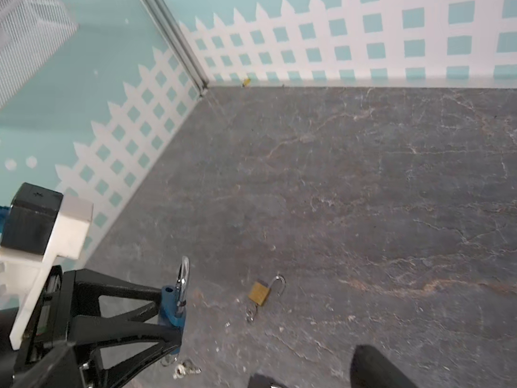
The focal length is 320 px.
<question>If pixels are streamed from the bottom row upward, does the brass padlock near <261, 290> arrive after the dark padlock near <261, 386>?
a) yes
b) no</question>
<answer>a) yes</answer>
<question>If this photo were mirrored horizontally, on which side of the brass padlock near <261, 290> would the gripper appear, left or right?
a) right
b) left</question>
<answer>a) right</answer>
